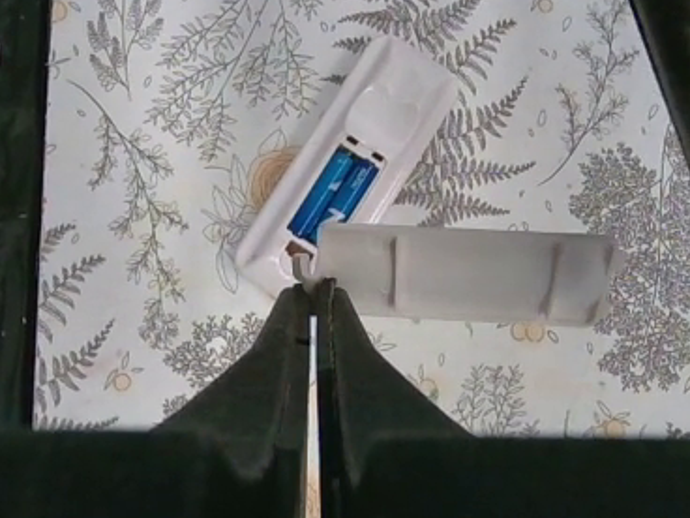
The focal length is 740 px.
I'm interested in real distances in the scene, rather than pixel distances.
distance from the spot at pixel (x=687, y=233) to the spot at pixel (x=6, y=395) ... 33.3 centimeters.
distance from the spot at pixel (x=330, y=40) to the spot at pixel (x=424, y=327) ... 14.4 centimeters.
distance from the spot at pixel (x=117, y=122) to the spot at pixel (x=683, y=466) ... 33.3 centimeters.
the spot at pixel (x=424, y=327) observed depth ... 35.1 centimeters.
